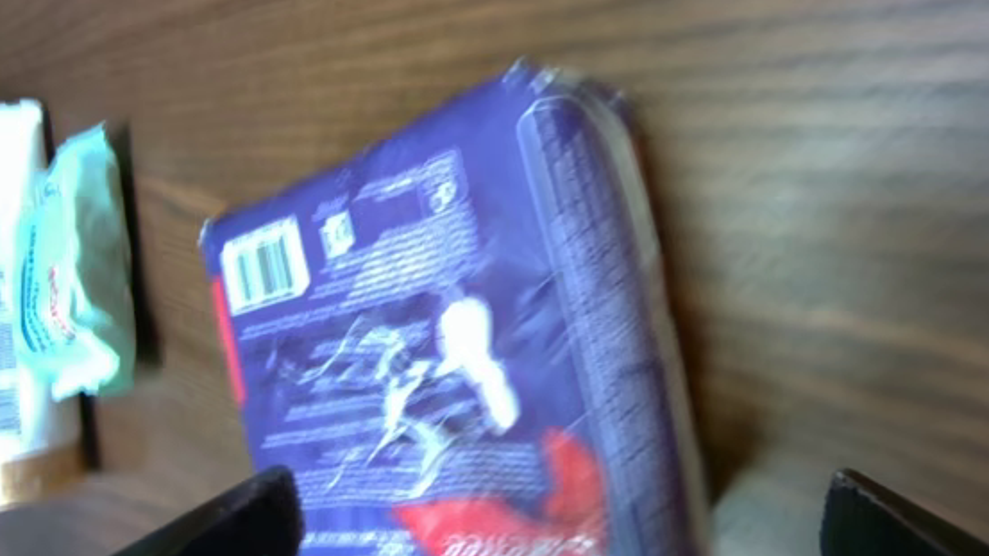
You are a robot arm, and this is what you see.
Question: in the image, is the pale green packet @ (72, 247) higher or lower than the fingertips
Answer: higher

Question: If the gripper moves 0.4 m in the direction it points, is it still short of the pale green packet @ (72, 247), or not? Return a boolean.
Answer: false

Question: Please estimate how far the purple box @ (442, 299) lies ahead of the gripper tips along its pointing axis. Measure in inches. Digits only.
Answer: 1.6

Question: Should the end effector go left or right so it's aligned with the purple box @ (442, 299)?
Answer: left

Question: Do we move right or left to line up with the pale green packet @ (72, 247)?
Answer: left

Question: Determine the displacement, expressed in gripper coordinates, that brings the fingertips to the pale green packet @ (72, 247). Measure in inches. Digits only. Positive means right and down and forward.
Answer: -8.7, 0.8, 6.7

